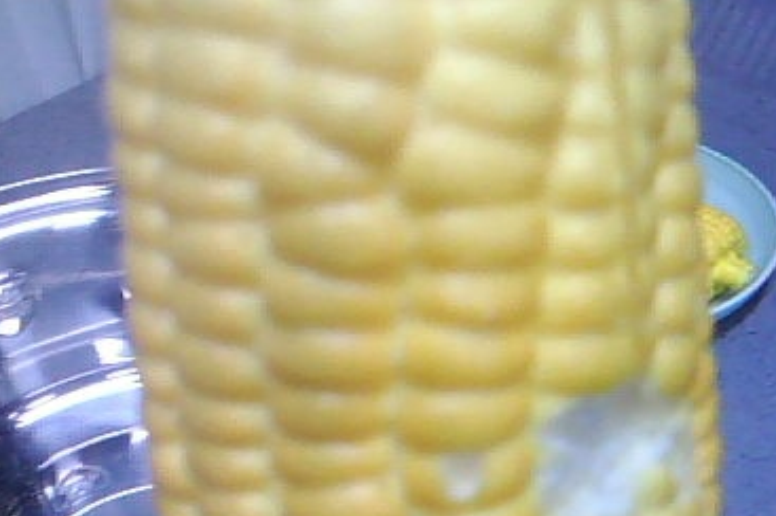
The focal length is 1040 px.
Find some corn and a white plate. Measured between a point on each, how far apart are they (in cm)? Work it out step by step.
Corn: at (402, 151), depth: about 6.7 cm
White plate: at (732, 187), depth: about 63.3 cm
Difference in the image plane: about 20.0 cm
Depth difference = 63.3 - 6.7 = 56.6 cm
Distance = sqrt(difference in the image plane^2 + depth difference^2) = sqrt(20.0^2 + 56.6^2) = 60.0 cm
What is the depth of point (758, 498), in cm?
48.7
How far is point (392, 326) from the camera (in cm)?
7.1
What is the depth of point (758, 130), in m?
0.727
